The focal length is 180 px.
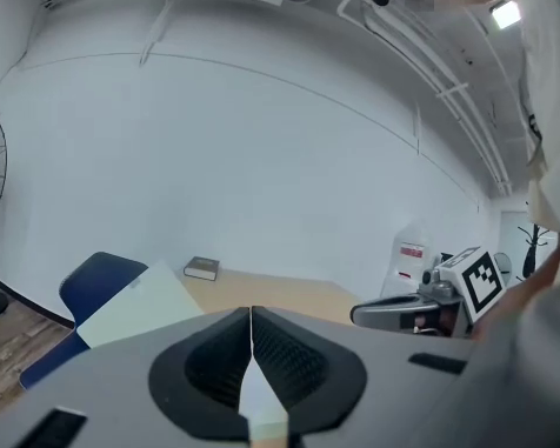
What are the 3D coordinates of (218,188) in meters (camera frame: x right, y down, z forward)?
(-0.364, -0.211, 0.996)

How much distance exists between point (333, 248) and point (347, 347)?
50.83 inches

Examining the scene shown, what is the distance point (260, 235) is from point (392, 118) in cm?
173.9

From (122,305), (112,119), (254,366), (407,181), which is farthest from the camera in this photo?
(407,181)

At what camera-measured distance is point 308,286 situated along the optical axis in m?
1.082

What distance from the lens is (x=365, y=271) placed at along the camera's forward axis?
4.715ft

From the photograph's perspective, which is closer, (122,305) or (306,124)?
(122,305)

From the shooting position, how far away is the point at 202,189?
964mm

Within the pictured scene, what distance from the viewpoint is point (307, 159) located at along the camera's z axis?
1.193 meters

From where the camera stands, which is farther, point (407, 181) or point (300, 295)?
point (407, 181)

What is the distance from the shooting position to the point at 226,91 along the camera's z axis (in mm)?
969

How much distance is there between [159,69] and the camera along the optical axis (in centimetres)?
78.5

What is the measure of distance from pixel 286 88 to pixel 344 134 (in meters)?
0.562

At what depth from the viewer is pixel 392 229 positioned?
60.27 inches

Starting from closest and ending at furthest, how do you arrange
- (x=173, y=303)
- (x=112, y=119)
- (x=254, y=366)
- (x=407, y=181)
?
(x=173, y=303) < (x=254, y=366) < (x=112, y=119) < (x=407, y=181)

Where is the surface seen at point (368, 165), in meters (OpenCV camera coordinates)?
(0.747, -0.475, 1.395)

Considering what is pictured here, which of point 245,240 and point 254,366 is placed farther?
point 245,240

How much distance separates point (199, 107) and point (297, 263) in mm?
1220

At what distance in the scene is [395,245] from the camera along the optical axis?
153.2cm

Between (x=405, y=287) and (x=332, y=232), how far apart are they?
82.1 cm

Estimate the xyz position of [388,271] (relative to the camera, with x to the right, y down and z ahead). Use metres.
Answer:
(1.010, 0.432, 1.544)

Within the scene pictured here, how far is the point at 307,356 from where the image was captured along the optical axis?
69 mm

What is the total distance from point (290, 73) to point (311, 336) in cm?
159.8
